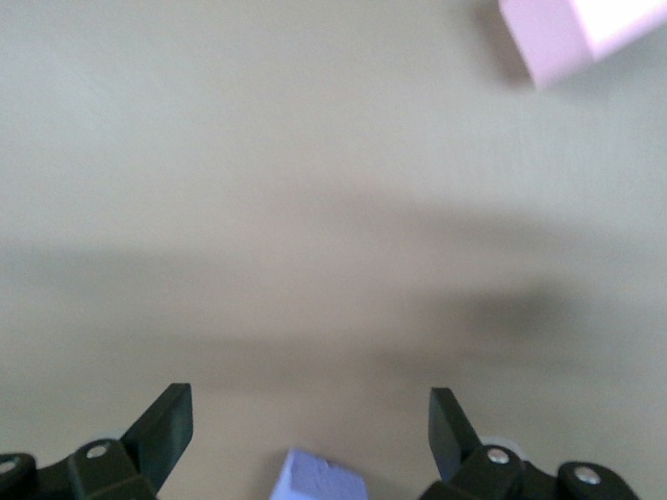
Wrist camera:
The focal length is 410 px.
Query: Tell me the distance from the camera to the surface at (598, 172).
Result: about 28.3 centimetres
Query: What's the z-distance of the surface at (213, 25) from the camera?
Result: about 26.1 centimetres
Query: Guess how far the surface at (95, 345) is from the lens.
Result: about 29.0 centimetres
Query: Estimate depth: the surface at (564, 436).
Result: about 31.0 centimetres
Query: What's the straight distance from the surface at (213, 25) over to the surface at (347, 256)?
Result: about 17.7 centimetres
